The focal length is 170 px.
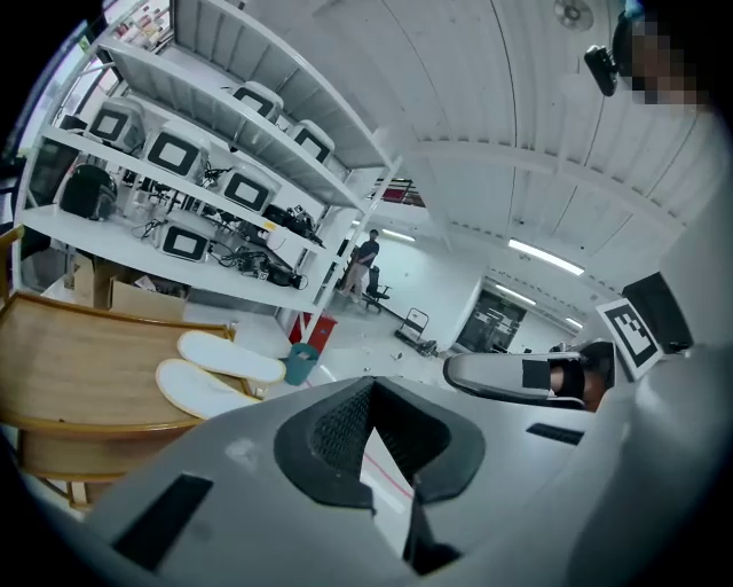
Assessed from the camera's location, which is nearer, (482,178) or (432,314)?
(482,178)

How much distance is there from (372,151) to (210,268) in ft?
4.43

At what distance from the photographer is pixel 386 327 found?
162.99 inches

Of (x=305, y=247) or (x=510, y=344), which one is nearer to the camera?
(x=305, y=247)

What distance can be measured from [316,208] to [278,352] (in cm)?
131.2

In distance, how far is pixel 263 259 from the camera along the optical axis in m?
1.12

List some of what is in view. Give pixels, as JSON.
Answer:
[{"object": "slippers", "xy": [197, 389]}]

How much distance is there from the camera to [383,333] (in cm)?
360.1

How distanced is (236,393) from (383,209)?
5136 millimetres

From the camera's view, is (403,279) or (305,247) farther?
(403,279)

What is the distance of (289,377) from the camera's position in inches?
45.80

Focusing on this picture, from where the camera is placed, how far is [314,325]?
1.32m

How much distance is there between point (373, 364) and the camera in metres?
2.18

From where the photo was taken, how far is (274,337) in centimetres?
133.7

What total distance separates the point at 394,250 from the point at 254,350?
15.438 feet

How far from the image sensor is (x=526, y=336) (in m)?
4.16

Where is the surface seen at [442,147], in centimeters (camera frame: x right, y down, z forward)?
(84.5, -172.0, 158.7)

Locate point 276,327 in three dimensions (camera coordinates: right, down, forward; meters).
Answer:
(-0.878, 0.311, 1.498)
